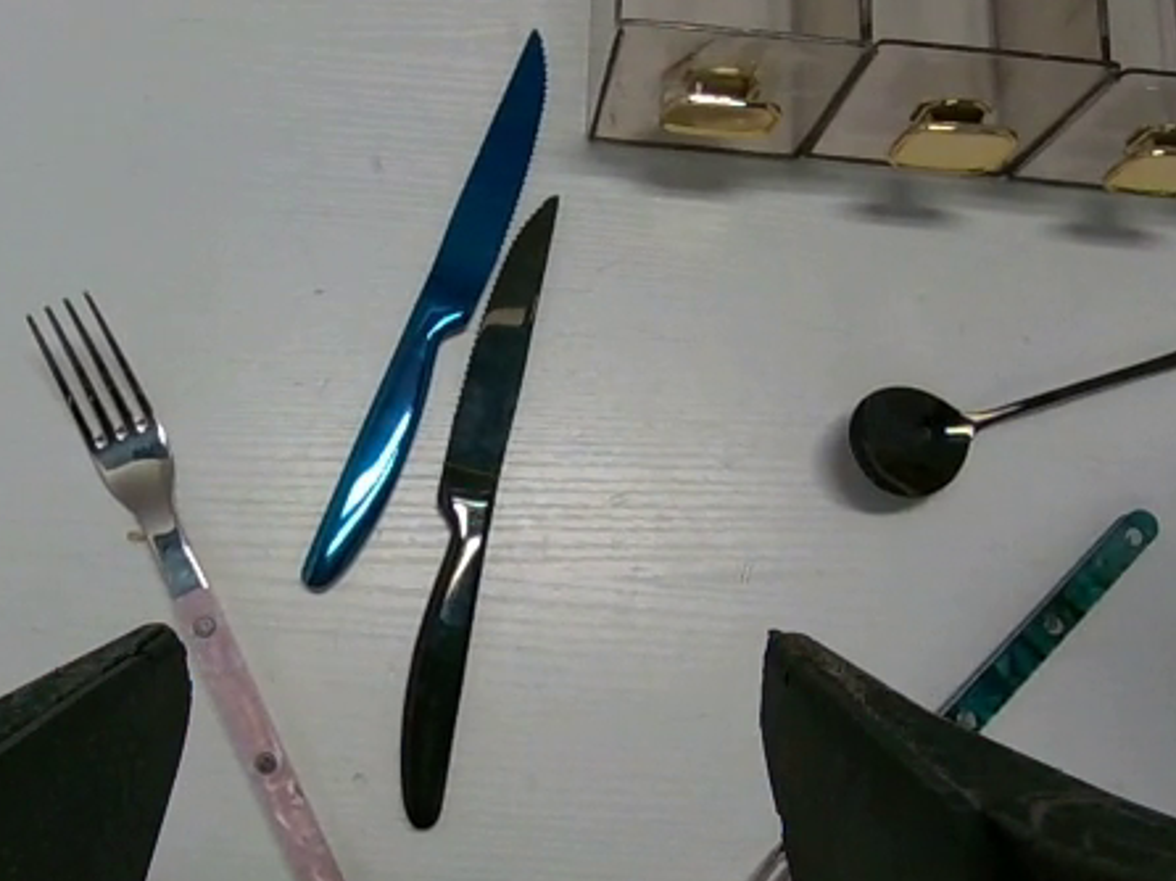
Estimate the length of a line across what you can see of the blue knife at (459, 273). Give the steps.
Physical size: about 20.2 cm
Opposite edges: (325, 589), (545, 72)
Size in the image = sqrt((545 - 325)^2 + (589 - 72)^2) = 562 px
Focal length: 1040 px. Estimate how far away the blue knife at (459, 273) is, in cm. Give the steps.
Depth = focal length * physical size / size in the image = 1040 * 20.2 / 562 = 37.4 cm
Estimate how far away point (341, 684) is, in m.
0.33
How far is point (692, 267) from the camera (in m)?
0.37
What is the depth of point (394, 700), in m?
0.33
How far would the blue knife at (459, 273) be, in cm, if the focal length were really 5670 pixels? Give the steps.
Depth = focal length * physical size / size in the image = 5670 * 20.2 / 562 = 203.8 cm
